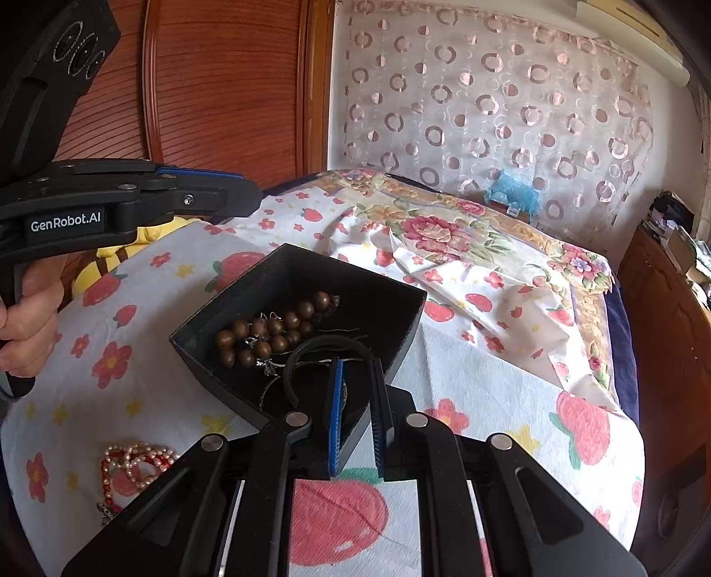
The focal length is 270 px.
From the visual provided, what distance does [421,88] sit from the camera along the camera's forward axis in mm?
1410

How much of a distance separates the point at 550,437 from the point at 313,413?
0.195m

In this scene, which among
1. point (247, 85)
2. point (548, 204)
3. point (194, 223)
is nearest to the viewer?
point (194, 223)

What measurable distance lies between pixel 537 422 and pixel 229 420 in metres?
0.232

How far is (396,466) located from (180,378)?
0.194 meters

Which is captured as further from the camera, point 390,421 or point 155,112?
point 155,112

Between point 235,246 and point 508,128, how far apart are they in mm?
1819

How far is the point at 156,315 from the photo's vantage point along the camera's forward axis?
0.759 feet

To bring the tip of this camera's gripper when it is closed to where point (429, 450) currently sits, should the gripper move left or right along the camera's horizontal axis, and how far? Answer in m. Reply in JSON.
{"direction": "right", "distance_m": 0.019}

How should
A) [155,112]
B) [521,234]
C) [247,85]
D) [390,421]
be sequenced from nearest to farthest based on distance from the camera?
[390,421]
[155,112]
[247,85]
[521,234]

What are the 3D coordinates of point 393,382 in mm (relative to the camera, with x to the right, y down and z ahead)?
(29, 61, 195)

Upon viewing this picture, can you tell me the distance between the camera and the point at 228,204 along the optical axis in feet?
0.367

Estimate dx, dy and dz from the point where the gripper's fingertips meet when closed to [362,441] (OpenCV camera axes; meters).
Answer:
(0.004, 0.056, 0.032)

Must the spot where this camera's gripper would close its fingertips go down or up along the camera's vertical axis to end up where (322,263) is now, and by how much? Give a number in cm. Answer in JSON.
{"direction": "up", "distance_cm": 6.4}

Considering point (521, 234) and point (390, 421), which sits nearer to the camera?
point (390, 421)

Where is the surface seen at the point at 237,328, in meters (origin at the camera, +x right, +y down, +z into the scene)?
(-0.085, 0.021, 0.186)

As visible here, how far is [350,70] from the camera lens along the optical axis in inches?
60.27

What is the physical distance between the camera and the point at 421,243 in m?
0.878

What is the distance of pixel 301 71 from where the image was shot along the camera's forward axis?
0.878m

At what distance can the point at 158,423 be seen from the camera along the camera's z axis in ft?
0.496

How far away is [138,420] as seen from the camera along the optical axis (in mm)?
149

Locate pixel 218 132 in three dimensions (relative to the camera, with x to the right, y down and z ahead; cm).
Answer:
(-48.3, -59.1, 75.2)

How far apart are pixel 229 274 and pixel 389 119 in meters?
1.929

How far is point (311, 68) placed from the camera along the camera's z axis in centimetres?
90.8

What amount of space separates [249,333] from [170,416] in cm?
9.4

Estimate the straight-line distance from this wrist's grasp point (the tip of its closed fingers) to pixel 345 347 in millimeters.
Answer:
73
